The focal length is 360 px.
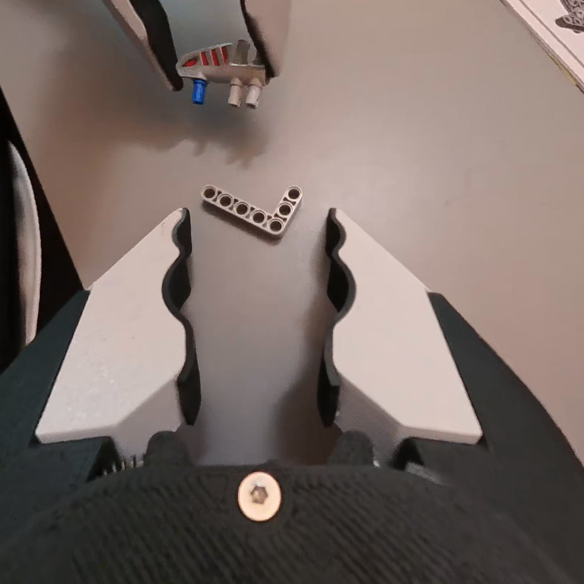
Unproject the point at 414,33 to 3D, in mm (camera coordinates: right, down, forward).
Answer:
(59, -127, 167)

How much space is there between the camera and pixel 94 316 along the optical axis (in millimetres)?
81

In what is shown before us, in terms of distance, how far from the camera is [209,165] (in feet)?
0.515

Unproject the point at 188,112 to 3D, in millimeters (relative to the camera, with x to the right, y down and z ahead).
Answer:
(-50, -87, 161)

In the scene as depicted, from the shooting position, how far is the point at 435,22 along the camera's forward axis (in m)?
0.168

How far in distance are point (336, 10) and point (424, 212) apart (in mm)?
114

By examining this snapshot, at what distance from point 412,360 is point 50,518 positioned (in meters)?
0.065

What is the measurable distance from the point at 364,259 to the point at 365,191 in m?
0.064

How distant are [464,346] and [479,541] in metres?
0.038

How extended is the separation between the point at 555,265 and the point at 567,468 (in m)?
0.113

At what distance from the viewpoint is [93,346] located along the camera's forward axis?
0.075 metres

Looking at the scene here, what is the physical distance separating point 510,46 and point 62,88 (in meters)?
0.219

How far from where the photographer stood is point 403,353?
3.13 inches

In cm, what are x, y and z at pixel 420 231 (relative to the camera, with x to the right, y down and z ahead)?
(5.3, -2.7, 15.5)

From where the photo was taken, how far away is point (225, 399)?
145 mm

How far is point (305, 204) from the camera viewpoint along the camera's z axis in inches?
6.12

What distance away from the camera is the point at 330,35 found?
0.547 feet

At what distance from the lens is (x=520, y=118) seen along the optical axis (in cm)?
16.2
